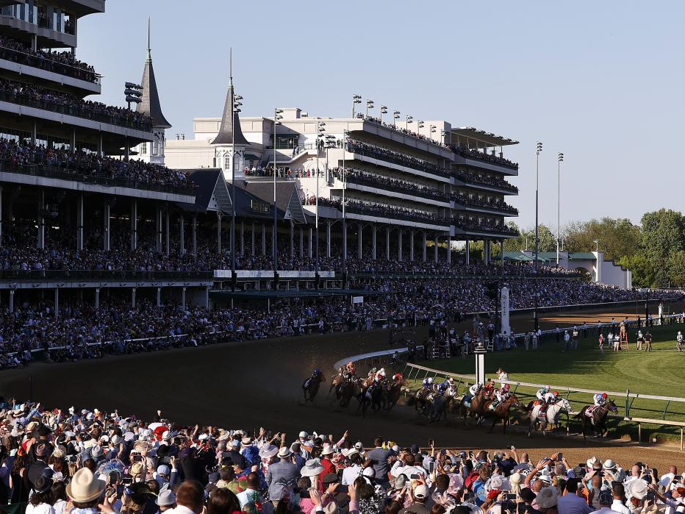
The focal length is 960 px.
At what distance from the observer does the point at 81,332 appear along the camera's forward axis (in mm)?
38055

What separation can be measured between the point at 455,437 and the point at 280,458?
39.2 feet

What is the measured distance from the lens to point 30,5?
4908cm

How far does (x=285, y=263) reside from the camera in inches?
2393

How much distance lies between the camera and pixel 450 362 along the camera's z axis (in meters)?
39.8

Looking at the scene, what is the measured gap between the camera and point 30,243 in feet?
145

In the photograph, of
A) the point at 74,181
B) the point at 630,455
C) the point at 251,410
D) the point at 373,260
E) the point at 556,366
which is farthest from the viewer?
the point at 373,260

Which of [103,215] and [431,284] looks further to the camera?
[431,284]

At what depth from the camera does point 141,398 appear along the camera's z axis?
27730mm

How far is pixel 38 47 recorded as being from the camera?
5208 cm

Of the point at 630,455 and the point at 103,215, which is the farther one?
the point at 103,215

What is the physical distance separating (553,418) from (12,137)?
3210cm

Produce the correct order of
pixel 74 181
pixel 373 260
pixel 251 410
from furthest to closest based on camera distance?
pixel 373 260 > pixel 74 181 > pixel 251 410

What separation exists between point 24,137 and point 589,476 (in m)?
40.0

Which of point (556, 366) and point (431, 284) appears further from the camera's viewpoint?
point (431, 284)

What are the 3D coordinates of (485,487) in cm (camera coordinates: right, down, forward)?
(169, 272, 1135)

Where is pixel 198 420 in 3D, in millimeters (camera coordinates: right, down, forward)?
(-3680, 4179, 24575)

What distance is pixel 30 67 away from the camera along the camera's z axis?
4561 centimetres

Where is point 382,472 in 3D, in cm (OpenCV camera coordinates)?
(55, 297, 1326)

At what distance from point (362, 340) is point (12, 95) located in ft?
66.9

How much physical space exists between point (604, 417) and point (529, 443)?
76.1 inches

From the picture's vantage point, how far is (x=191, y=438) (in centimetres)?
1543

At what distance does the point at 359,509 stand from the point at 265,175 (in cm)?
6568
